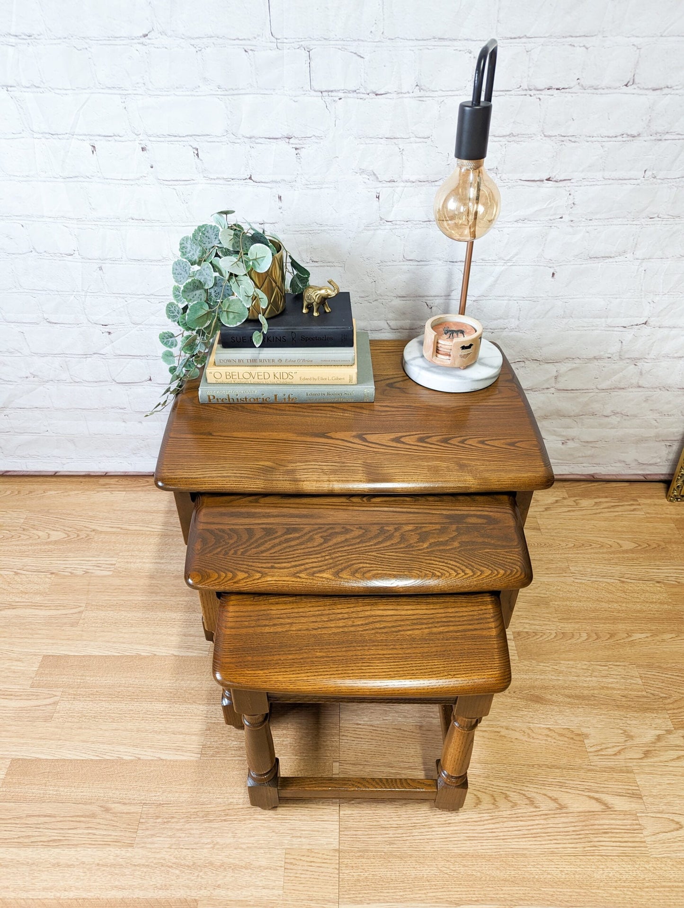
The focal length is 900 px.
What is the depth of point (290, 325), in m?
1.328
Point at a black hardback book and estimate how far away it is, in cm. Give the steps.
Location: (299, 326)
Endpoints: (221, 337), (350, 320)
Apparent size = sqrt((350 - 221)**2 + (337 - 320)**2) = 130 px
Physical size ~ 19.3 cm
Depth = focal length * physical size / apparent size = 900 * 19.3 / 130 = 133.6 cm
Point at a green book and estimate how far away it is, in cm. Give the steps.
Location: (299, 392)
Endpoints: (201, 401), (371, 377)
Apparent size = sqrt((371 - 201)**2 + (401 - 377)**2) = 172 px
Physical size ~ 25.9 cm
Depth = focal length * physical size / apparent size = 900 * 25.9 / 172 = 135.5 cm
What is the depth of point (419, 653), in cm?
114.0
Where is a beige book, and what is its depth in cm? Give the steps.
Location: (279, 373)
Endpoints: (204, 373), (357, 373)
Apparent size = 357 - 204 = 153 px
Physical size ~ 22.7 cm
Depth = focal length * physical size / apparent size = 900 * 22.7 / 153 = 133.5 cm
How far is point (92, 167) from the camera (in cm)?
145.4
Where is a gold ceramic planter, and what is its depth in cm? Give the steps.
Location: (270, 287)
Endpoints: (265, 317), (278, 243)
Apparent size = sqrt((278 - 265)**2 + (317 - 243)**2) = 75 px
Physical size ~ 11.0 cm
Depth = focal length * physical size / apparent size = 900 * 11.0 / 75 = 132.0 cm
